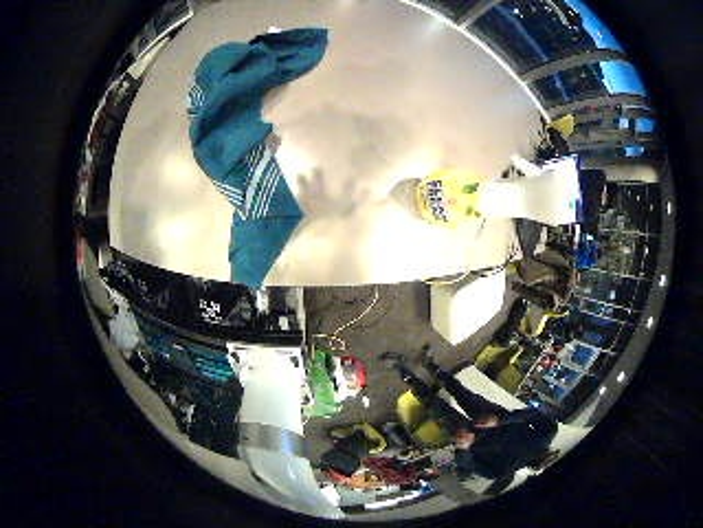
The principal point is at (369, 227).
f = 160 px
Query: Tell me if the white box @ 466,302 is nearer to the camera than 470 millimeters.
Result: No
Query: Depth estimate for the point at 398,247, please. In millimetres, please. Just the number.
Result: 327
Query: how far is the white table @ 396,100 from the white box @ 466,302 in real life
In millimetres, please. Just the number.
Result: 1151
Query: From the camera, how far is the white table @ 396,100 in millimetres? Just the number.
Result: 310
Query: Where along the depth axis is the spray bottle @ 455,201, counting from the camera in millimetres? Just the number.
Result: 231
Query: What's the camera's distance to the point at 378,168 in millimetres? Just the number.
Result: 304
